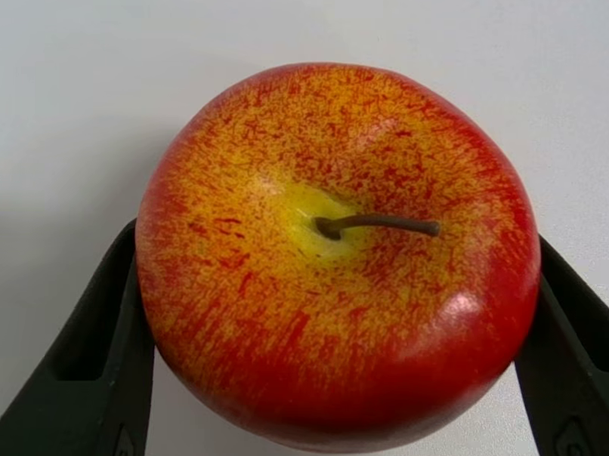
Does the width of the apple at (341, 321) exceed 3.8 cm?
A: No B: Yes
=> B
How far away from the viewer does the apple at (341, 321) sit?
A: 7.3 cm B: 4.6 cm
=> A
